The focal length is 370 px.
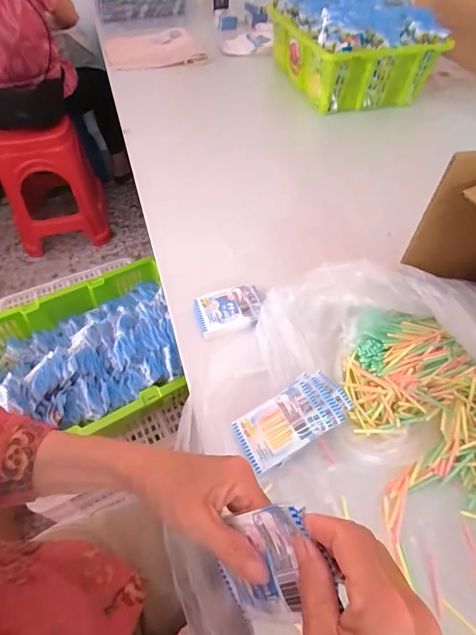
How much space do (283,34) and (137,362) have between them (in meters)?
1.082

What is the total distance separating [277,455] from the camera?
449 millimetres

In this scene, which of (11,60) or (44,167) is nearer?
(11,60)

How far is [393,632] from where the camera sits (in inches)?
7.48

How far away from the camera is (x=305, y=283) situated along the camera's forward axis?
1.781 ft

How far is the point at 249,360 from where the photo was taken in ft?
1.754

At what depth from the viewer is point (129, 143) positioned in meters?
1.452

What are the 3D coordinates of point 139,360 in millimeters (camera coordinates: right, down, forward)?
(-203, 86, 751)

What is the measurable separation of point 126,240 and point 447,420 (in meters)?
1.434

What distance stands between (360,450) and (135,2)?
1725 millimetres

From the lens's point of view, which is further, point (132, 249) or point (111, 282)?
point (132, 249)

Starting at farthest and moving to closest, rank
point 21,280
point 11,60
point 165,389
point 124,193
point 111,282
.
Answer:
point 124,193 > point 21,280 > point 11,60 > point 111,282 > point 165,389

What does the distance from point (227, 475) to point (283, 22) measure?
127.8 centimetres

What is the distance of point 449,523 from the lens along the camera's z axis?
0.437m

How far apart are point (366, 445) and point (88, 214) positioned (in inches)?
53.53

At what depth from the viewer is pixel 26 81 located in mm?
1057

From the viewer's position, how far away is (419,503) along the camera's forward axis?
446 millimetres

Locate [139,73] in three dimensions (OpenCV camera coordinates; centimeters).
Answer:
(-33.2, -81.8, 116.1)

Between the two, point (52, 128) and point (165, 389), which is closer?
point (165, 389)

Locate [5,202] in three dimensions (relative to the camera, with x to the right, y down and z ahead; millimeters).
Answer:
(-1091, -540, 1635)

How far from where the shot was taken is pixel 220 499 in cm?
28.3

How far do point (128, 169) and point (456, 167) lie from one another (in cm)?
164.8

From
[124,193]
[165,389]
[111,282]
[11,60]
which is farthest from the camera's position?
[124,193]
